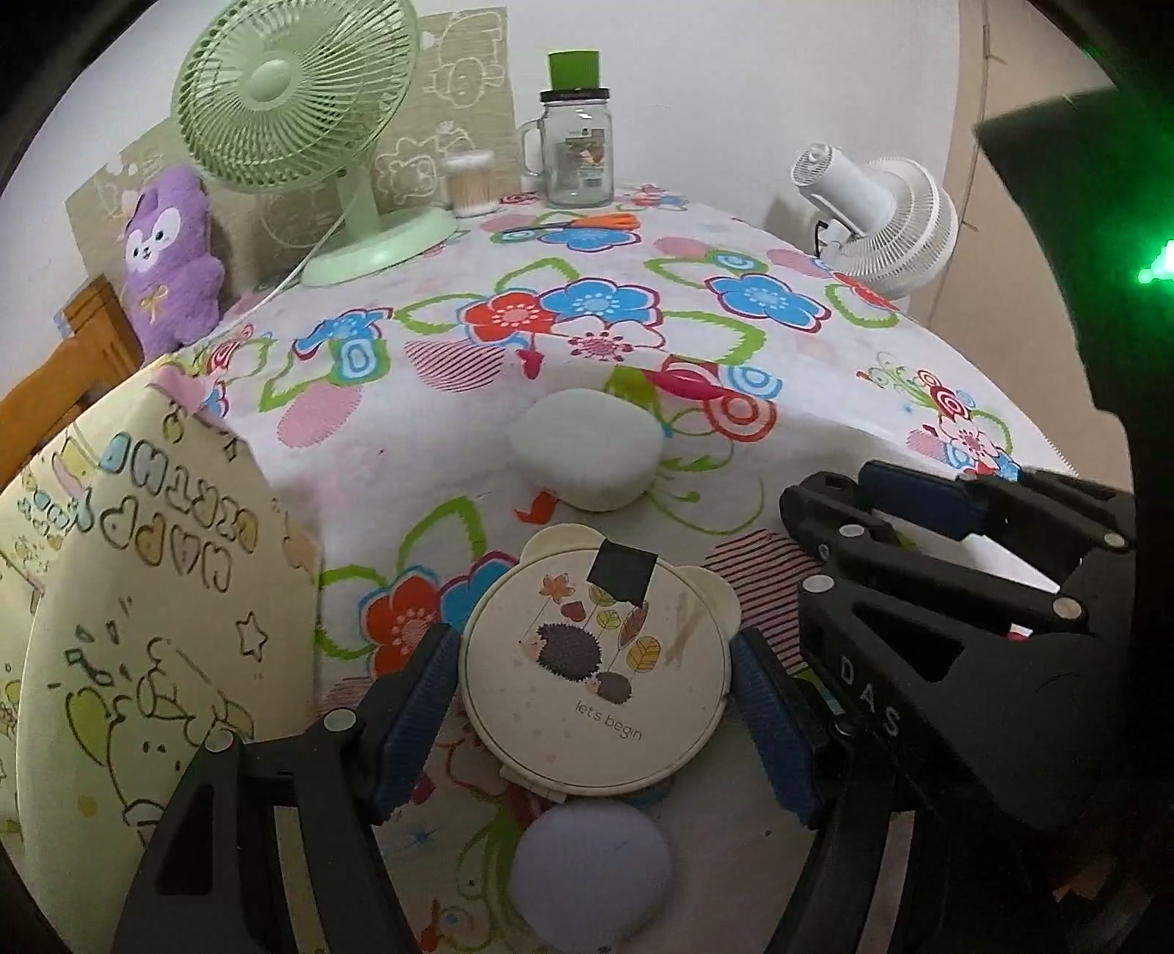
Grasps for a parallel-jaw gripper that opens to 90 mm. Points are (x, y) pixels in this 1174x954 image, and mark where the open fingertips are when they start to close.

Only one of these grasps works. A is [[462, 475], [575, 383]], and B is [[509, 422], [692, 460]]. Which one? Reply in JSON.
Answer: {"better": "B", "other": "slips"}

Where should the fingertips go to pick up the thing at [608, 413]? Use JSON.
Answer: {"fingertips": [[484, 463], [686, 451]]}

